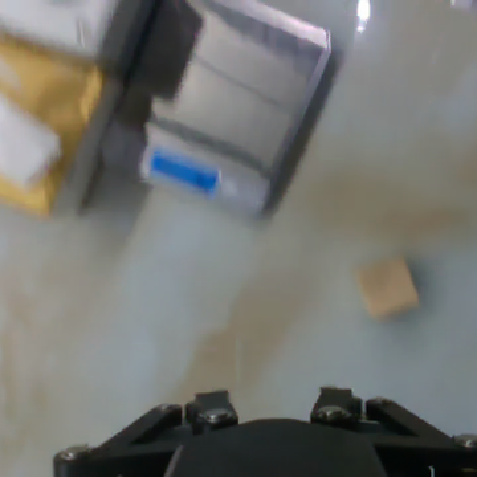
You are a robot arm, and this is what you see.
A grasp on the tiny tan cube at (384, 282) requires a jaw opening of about 3.0 centimeters.
